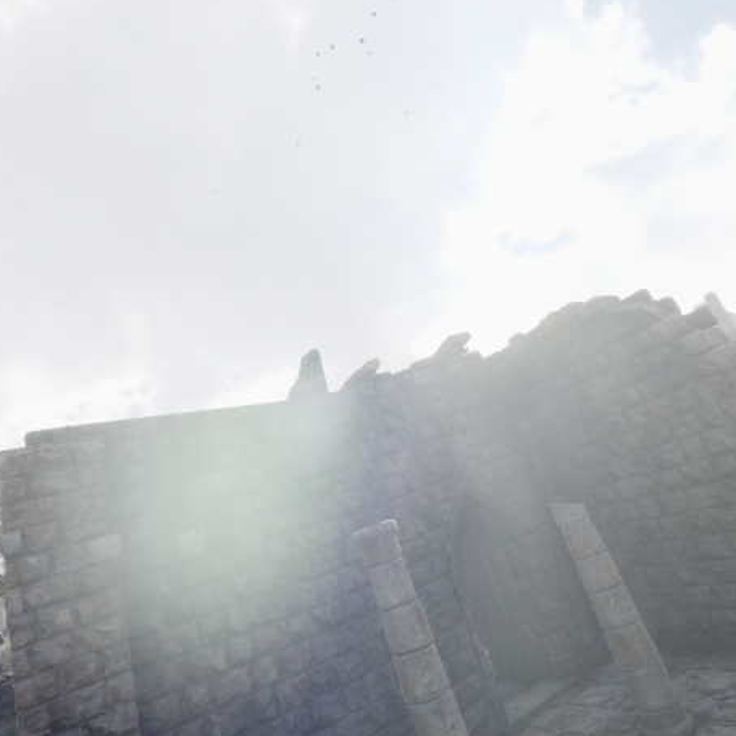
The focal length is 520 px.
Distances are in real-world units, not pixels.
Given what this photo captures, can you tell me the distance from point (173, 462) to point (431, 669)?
5087 millimetres

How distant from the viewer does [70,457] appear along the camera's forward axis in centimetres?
749

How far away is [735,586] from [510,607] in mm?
4119

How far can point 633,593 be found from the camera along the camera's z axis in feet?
34.3

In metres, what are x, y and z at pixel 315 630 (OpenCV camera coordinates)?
(-0.86, 4.31, 8.44)

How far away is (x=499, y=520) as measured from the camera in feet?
36.4

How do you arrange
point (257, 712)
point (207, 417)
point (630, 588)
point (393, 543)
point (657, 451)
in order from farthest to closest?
point (630, 588), point (657, 451), point (207, 417), point (257, 712), point (393, 543)

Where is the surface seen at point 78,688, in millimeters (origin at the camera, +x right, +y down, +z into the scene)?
(-3684, 4088, 6522)

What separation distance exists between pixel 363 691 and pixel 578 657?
479 centimetres

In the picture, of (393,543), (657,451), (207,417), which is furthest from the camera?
(657,451)

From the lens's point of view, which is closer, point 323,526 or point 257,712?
point 257,712

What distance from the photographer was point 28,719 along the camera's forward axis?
6217 mm

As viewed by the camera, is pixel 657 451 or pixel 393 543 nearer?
pixel 393 543

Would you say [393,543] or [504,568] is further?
[504,568]

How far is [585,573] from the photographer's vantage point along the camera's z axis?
790 cm

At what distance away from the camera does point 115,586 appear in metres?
7.13

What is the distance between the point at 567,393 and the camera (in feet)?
37.2

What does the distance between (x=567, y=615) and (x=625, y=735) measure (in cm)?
310

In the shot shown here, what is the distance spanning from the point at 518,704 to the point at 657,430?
5812 millimetres

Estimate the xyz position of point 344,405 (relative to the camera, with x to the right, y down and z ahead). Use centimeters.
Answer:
(-49, 81, 1061)

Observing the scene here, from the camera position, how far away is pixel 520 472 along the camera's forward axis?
11.9 metres

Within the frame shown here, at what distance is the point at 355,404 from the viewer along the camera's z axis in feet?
35.2

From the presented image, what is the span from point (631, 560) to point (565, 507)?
11.9 feet
